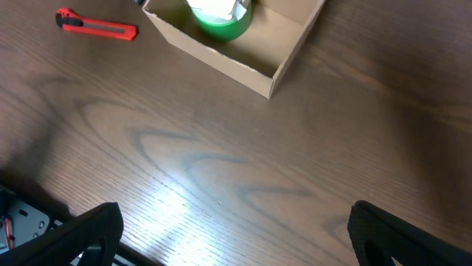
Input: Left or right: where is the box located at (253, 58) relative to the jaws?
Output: Right for the box located at (253, 58).
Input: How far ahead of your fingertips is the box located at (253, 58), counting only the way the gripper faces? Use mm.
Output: Still 323mm.
